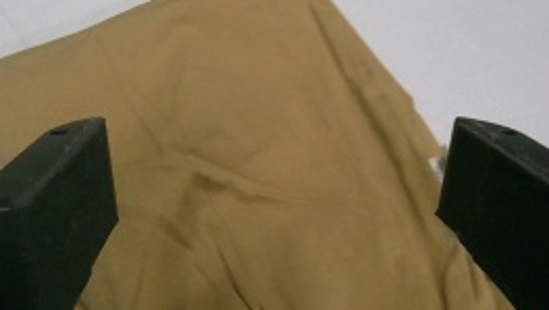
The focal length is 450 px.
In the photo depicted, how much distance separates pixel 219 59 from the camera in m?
0.192

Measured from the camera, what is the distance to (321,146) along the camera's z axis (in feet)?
0.614

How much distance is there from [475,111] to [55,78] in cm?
19.8

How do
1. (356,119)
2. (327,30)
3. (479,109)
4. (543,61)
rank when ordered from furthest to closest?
(543,61), (479,109), (327,30), (356,119)

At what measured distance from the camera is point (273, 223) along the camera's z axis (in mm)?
167

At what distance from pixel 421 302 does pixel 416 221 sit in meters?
0.032

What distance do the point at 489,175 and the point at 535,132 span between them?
182 mm

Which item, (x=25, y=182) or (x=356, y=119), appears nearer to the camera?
(x=25, y=182)

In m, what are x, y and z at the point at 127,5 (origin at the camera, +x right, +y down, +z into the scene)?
(-0.074, -0.075, 0.227)

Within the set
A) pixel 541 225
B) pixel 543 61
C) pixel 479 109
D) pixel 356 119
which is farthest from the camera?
pixel 543 61

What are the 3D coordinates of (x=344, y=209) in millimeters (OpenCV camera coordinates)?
(27, 21, 174)

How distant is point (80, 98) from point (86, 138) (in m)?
0.083

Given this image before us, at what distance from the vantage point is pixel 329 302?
150 mm

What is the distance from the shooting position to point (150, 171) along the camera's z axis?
148 millimetres

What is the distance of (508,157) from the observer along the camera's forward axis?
0.078 meters

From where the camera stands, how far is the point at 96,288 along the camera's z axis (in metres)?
0.135

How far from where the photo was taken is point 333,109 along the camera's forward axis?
19.7 cm

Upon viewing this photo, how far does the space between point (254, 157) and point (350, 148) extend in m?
0.040

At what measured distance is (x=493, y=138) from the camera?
8.5 cm

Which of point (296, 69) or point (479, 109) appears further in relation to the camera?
point (479, 109)

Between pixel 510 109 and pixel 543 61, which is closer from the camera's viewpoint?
pixel 510 109

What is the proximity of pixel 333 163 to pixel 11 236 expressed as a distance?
0.438ft

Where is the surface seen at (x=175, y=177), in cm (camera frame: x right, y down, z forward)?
(-3.3, 0.8, 14.9)
